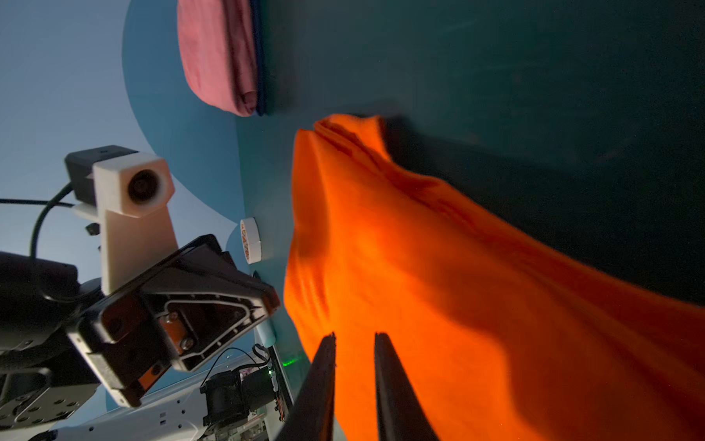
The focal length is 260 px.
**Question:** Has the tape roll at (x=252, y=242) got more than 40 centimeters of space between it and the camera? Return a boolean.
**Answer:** true

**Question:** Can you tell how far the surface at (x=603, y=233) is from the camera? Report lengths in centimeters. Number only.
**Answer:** 7.6

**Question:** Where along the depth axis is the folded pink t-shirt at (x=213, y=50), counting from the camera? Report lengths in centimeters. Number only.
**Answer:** 31.4

